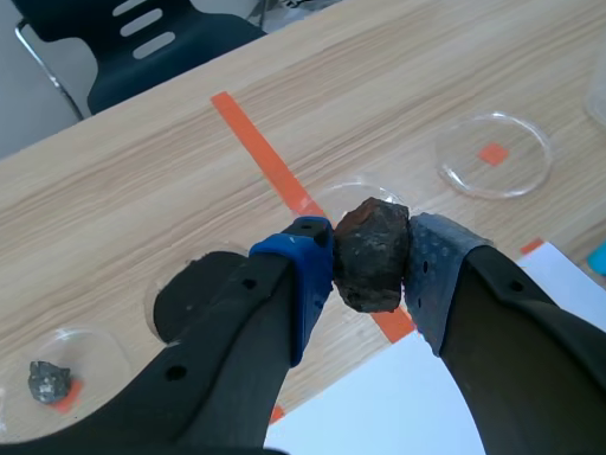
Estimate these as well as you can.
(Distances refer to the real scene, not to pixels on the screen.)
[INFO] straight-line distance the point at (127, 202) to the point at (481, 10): 42 cm
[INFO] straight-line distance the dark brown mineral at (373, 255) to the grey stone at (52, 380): 27 cm
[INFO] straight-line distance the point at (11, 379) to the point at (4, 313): 6 cm
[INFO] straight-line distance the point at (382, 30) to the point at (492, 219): 28 cm
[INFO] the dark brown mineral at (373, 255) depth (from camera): 13 cm
